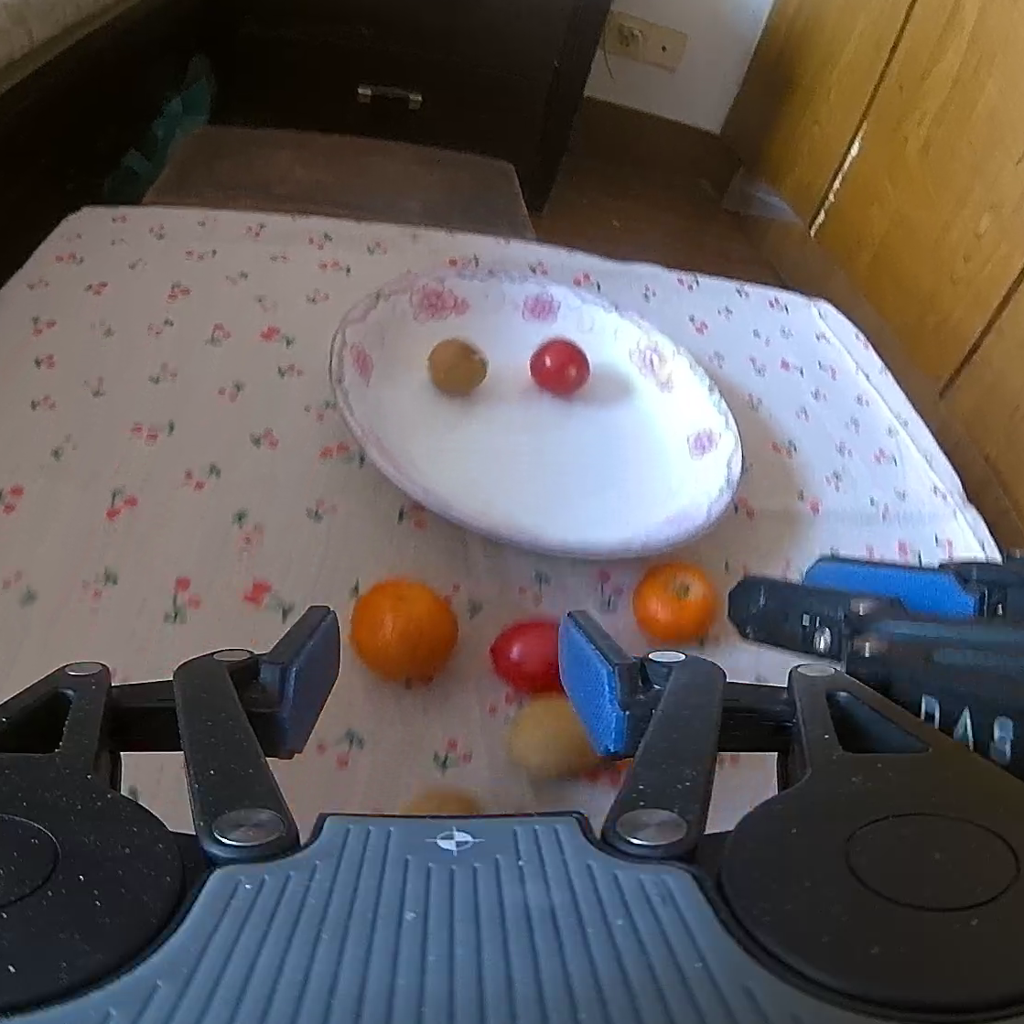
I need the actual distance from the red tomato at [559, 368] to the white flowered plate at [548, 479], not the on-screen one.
In the real scene, the red tomato and the white flowered plate are separated by 59 mm, point to point.
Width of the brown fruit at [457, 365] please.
A grasp on the brown fruit at [457, 365] requires a jaw opening of about 28 mm.
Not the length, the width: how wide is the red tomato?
Edge to edge, the red tomato spans 29 mm.
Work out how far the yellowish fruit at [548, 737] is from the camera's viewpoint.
From the lens, the yellowish fruit at [548, 737] is about 197 mm away.
